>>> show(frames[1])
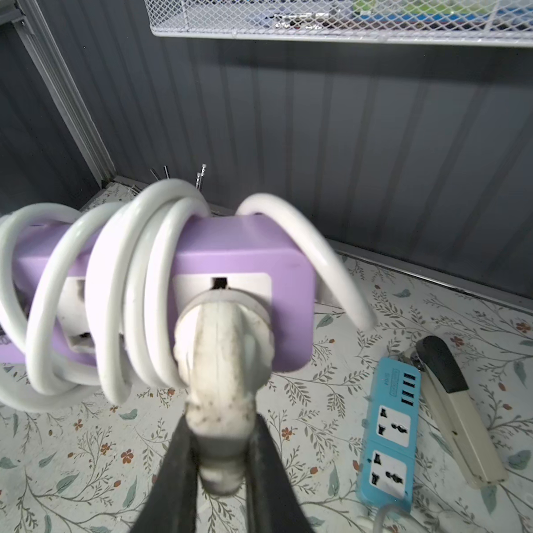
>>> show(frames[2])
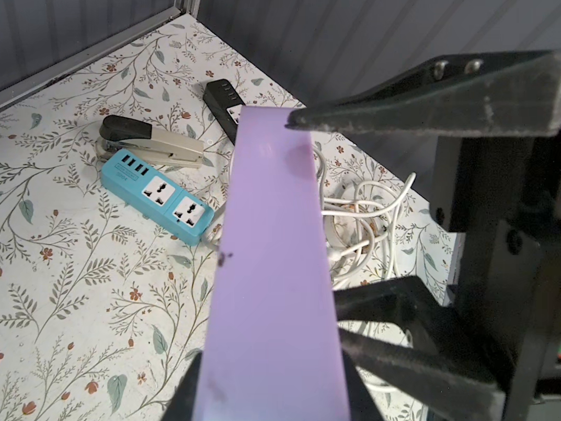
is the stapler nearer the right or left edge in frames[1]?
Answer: right
